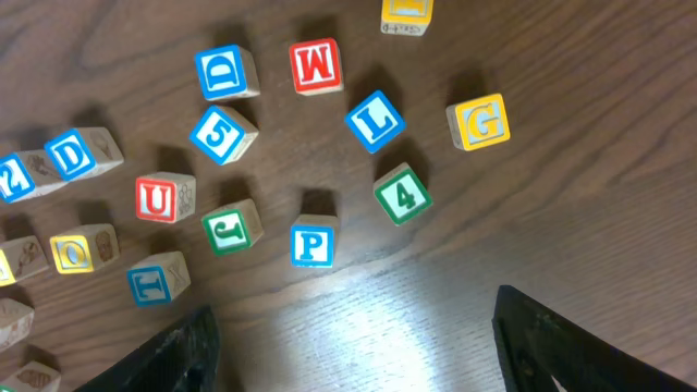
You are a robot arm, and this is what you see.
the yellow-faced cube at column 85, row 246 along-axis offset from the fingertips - 15 centimeters
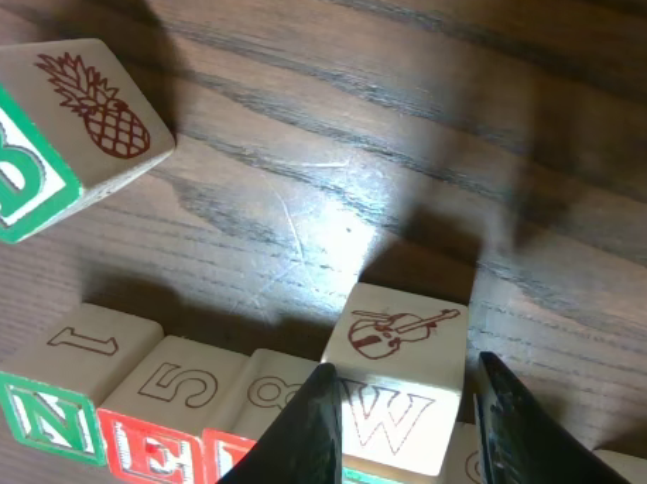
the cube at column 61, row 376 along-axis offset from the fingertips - 2 centimeters
